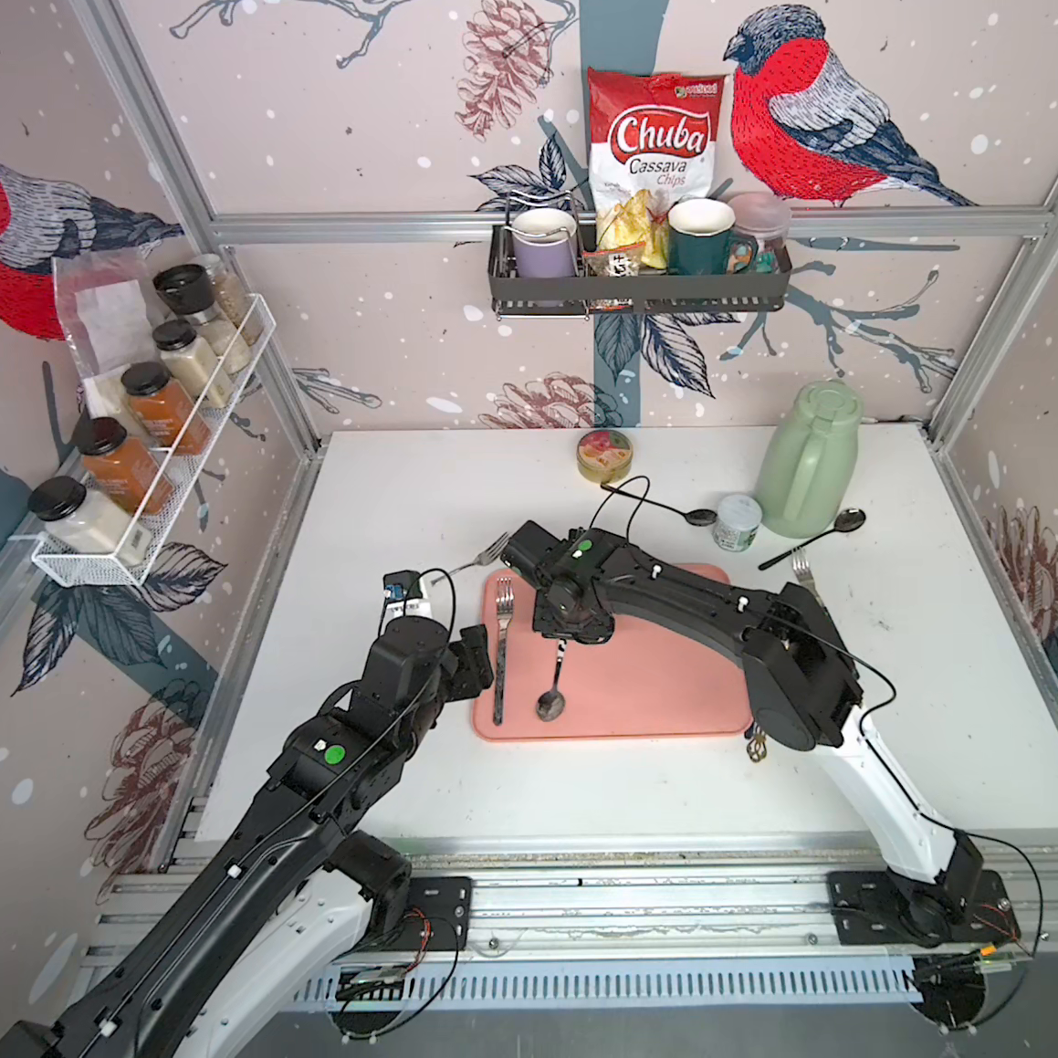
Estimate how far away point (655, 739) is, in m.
0.874
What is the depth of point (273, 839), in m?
0.480
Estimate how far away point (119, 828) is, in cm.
77.9
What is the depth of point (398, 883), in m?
0.658
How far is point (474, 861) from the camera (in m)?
0.804
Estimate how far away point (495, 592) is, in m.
1.006
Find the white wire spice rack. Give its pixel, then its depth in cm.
(107, 539), 63.4 cm
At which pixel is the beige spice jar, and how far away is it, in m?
(191, 364), 0.774 m
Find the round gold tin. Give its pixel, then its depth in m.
(603, 457), 1.158 m
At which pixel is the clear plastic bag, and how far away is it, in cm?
(110, 336), 72.0 cm
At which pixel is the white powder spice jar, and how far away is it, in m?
(78, 521), 0.612 m
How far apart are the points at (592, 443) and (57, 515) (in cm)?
76.3
